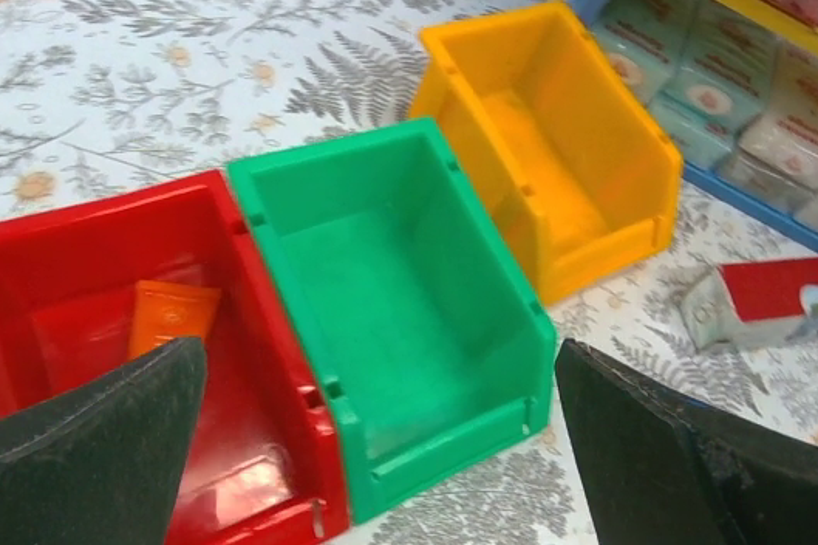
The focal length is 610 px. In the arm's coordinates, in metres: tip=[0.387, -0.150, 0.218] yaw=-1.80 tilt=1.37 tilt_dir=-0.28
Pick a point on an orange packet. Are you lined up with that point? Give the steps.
Orange packet: pixel (170, 310)
Spot straight below the gripper: (298, 471)
Error right in the image: about -0.072 m
Error up in the image: about 0.085 m
Image right, in the arm's axes = (cos(yaw), sin(yaw)) = (cos(-1.80), sin(-1.80)) = (-0.227, -0.974)
Image up, in the arm's axes = (-sin(yaw), cos(yaw)) = (0.974, -0.227)
Move = error right * image right + error up * image up = -0.072 * (-0.227, -0.974) + 0.085 * (0.974, -0.227) = (0.099, 0.051) m
New position = tip + move = (0.387, -0.150) + (0.099, 0.051) = (0.486, -0.099) m
Length of the move = sqrt(0.099^2 + 0.051^2) = 0.111 m
Lined up (within 0.02 m)? 0.111 >= 0.02, so no
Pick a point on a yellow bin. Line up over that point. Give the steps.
Yellow bin: pixel (572, 167)
Spot straight below the gripper: (298, 471)
Error right in the image: about 0.187 m
Error up in the image: about 0.230 m
Image right, in the arm's axes = (cos(yaw), sin(yaw)) = (cos(-1.80), sin(-1.80)) = (-0.227, -0.974)
Image up, in the arm's axes = (-sin(yaw), cos(yaw)) = (0.974, -0.227)
Move = error right * image right + error up * image up = 0.187 * (-0.227, -0.974) + 0.230 * (0.974, -0.227) = (0.182, -0.234) m
New position = tip + move = (0.387, -0.150) + (0.182, -0.234) = (0.569, -0.384) m
Length of the move = sqrt(0.182^2 + (-0.234)^2) = 0.296 m
Lined up before moving (within 0.02 m)? 0.296 >= 0.02, so no
